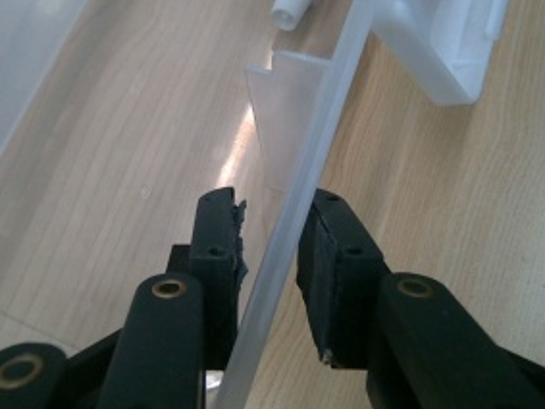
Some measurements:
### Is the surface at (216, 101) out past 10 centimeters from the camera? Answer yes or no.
Yes

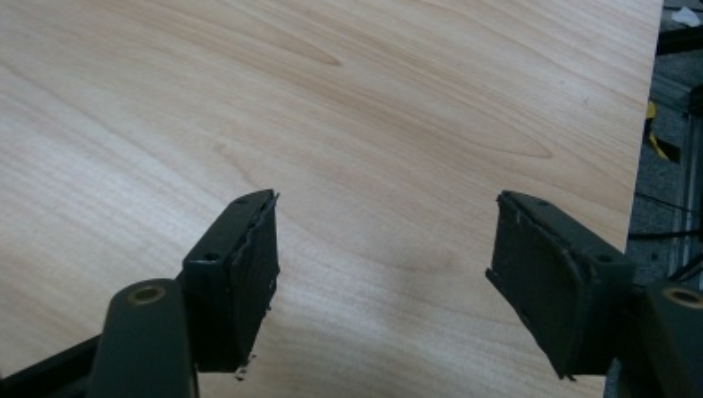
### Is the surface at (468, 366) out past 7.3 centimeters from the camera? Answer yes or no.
Yes

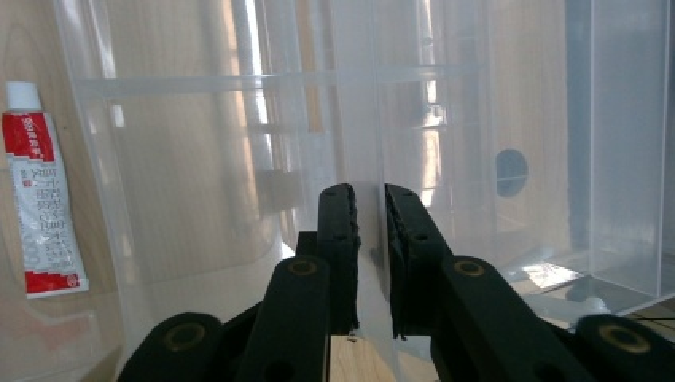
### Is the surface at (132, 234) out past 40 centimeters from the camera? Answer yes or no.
No

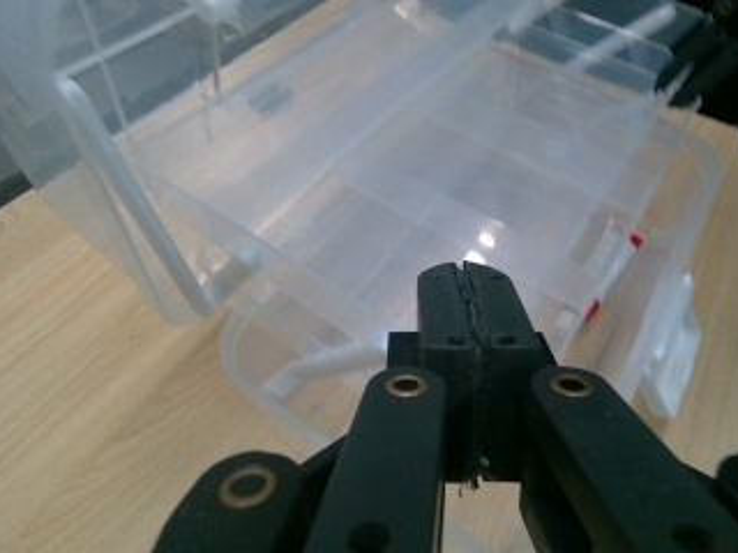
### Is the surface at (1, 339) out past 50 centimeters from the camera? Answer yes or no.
No

